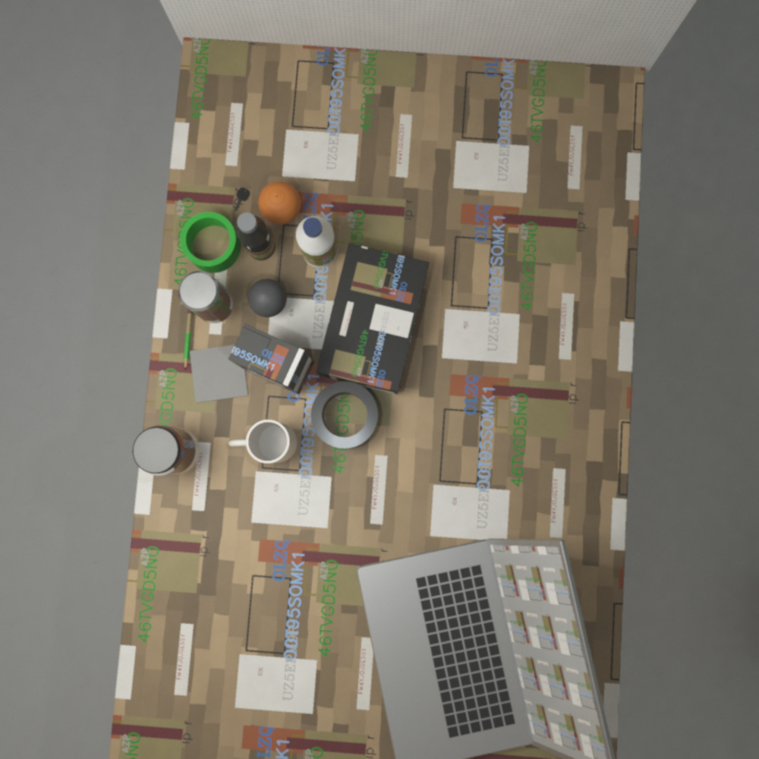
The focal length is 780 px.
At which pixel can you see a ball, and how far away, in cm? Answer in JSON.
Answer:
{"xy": [267, 297], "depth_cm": 130.1}

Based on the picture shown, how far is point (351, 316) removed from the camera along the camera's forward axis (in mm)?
1305

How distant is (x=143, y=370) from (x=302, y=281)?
104.6cm

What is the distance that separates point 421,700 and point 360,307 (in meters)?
0.663

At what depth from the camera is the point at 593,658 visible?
1301mm

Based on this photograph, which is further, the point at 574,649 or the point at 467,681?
the point at 467,681

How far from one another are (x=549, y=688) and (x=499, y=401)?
1.532ft

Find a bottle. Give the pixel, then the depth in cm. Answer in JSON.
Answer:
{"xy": [316, 241], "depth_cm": 125.3}

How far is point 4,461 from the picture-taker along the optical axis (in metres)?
2.227

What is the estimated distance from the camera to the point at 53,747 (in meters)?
2.146

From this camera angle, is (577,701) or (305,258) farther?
(305,258)

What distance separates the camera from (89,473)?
2.221m

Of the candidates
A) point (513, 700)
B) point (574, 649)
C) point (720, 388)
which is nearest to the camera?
point (574, 649)

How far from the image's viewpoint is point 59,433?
2.233 m

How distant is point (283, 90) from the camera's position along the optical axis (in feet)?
4.611

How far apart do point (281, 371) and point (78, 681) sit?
1.467 meters

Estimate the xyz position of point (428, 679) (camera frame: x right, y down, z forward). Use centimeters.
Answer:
(8.1, 49.9, 128.8)

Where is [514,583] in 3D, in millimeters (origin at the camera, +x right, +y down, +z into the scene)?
(217, 329, 1251)

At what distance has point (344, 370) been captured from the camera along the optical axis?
129.6 cm
